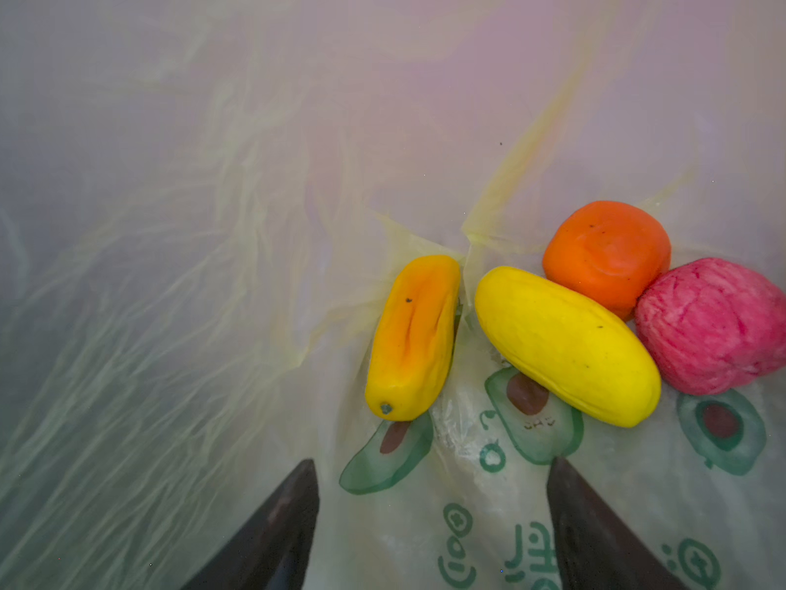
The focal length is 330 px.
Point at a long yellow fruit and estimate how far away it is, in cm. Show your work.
Location: (549, 328)
Opposite edges: (541, 383), (596, 302)
Apparent size = √((596 − 541)² + (383 − 302)²) = 98 px
Physical size ≈ 5.3 cm
Depth = focal length × physical size / apparent size = 330 × 5.3 / 98 = 17.8 cm
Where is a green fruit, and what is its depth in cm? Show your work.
Location: (399, 443)
Opposite edges: (370, 438), (410, 471)
Apparent size = √((410 − 370)² + (471 − 438)²) = 52 px
Physical size ≈ 3.1 cm
Depth = focal length × physical size / apparent size = 330 × 3.1 / 52 = 19.7 cm
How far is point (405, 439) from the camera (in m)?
0.204
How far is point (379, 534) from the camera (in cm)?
17.5
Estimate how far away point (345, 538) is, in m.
0.176
